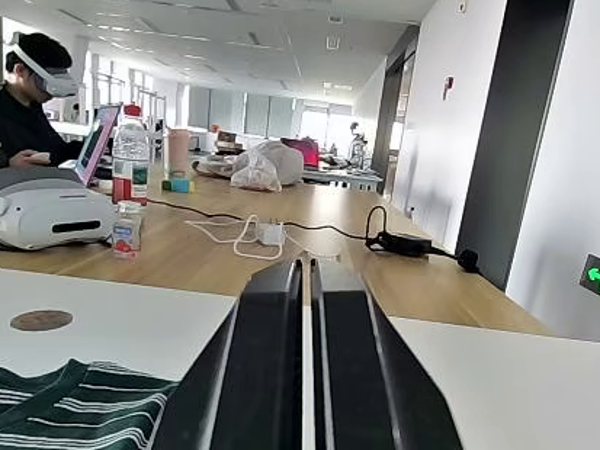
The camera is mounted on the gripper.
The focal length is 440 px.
From the camera, how far is the spot at 77,196?
Answer: approximately 64.1 cm
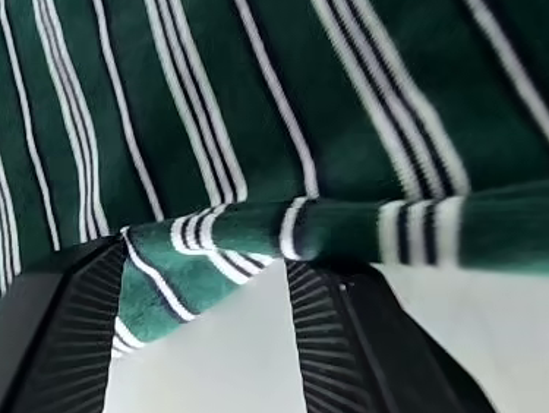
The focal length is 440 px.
From the camera, how far is the spot at 428,15?
Answer: approximately 10.9 cm
